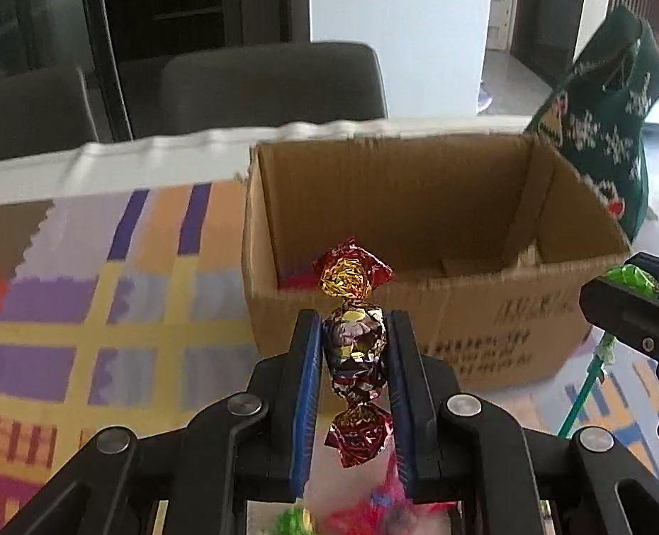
In camera coordinates, pixel (240,88) has a depth of 0.642 metres.
In camera coordinates, pixel (455,342) has a depth of 0.252 metres.
In camera coordinates, the pink snack bag seen at (379,525) has a depth of 0.242 metres.
In camera coordinates, the open cardboard box seen at (507,340) has a depth of 0.259 metres.
In camera coordinates, the foil-wrapped candy seen at (353,340) has a depth of 0.112 metres.
In camera coordinates, pixel (453,86) has a depth of 1.392 metres.
Going straight from the open cardboard box seen at (507,340) to the pink snack bag seen at (379,525) covers 0.144 metres.
